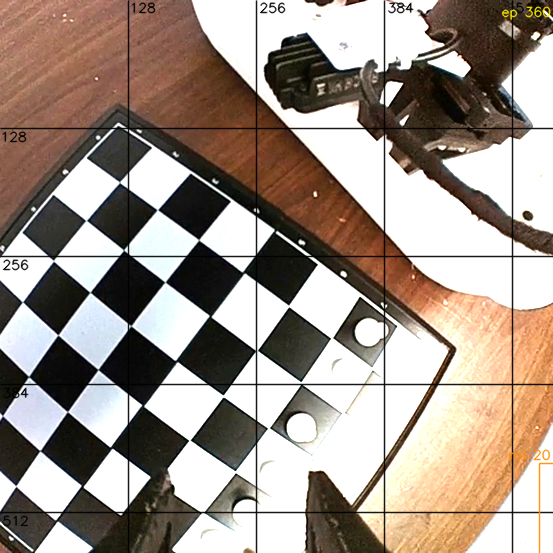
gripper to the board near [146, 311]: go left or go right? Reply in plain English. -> For the board near [146, 311], it's left.
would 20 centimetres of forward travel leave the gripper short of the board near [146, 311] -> no
